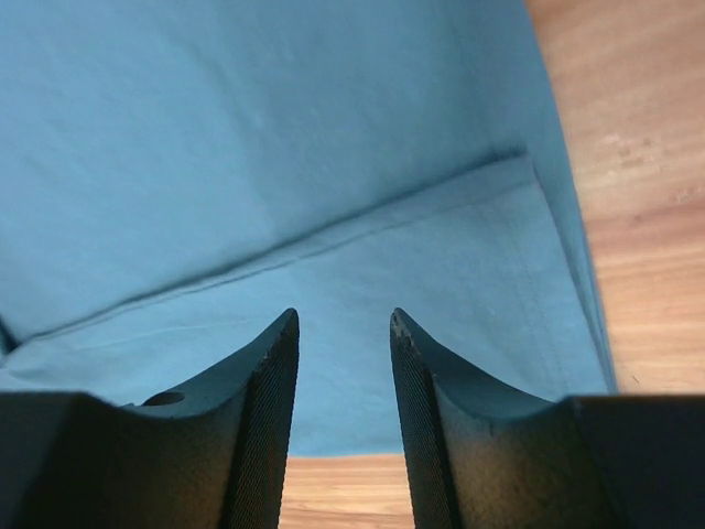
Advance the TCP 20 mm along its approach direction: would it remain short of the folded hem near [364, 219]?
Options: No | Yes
Yes
